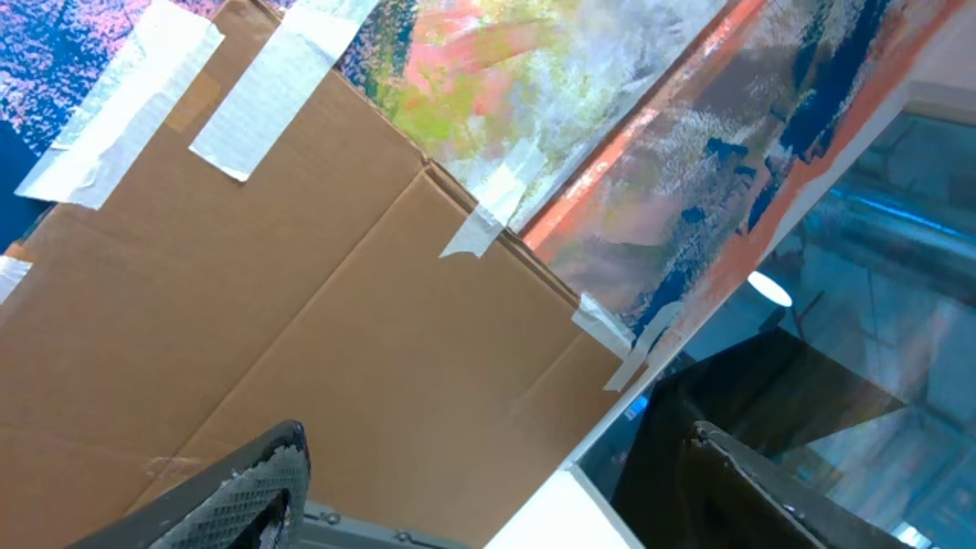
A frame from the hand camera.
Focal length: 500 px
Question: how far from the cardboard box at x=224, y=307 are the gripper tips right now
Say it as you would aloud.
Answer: Forty-four centimetres

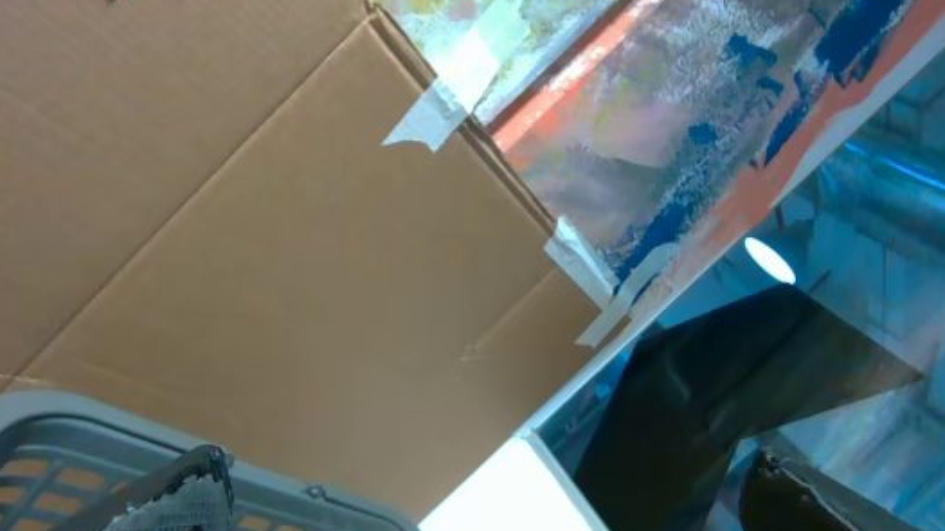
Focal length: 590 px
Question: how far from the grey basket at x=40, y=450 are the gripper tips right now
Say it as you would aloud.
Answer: Thirty-eight centimetres

